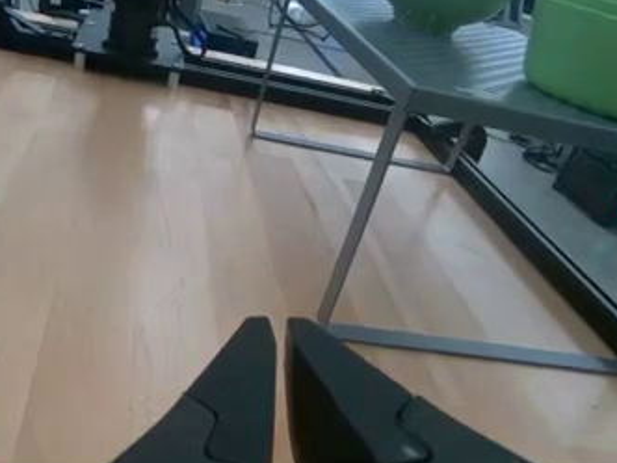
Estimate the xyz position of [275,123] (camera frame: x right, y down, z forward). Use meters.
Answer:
(-0.040, -0.125, 0.706)

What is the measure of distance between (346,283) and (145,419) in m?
0.214

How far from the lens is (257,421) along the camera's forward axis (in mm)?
68

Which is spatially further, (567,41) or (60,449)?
(567,41)

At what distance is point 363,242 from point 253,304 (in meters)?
0.161

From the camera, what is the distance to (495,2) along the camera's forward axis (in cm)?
46.4

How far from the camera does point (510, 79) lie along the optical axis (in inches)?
15.89

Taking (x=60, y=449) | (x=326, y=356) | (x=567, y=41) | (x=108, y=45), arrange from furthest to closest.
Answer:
(x=108, y=45)
(x=567, y=41)
(x=60, y=449)
(x=326, y=356)

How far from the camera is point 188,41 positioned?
2.505 ft

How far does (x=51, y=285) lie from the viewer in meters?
0.339

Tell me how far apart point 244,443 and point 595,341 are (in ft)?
1.653

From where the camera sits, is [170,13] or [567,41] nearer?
[567,41]

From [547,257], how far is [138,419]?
442mm

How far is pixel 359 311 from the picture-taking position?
43.1cm

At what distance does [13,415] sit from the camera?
0.254 m

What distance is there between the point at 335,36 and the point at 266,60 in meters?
0.441

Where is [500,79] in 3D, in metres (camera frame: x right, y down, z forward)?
(0.116, -0.094, 0.398)

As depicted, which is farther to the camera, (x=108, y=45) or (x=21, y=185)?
(x=108, y=45)

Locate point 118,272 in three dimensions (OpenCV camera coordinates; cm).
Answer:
(-12.2, 2.6, 37.1)

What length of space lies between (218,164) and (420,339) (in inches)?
10.02

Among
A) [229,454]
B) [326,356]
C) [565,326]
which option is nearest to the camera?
[229,454]

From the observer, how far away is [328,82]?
0.829m

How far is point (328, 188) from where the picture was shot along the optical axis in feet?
1.942
